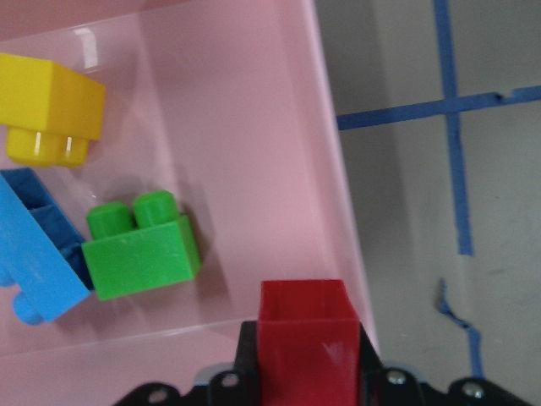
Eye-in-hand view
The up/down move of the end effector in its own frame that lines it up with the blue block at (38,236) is 0.03 metres up.
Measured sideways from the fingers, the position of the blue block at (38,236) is 0.16 metres to the left.
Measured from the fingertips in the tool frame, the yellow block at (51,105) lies 0.13 metres to the left, 0.11 metres up and 0.07 metres forward.
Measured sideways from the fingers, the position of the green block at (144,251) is 0.09 metres to the left.
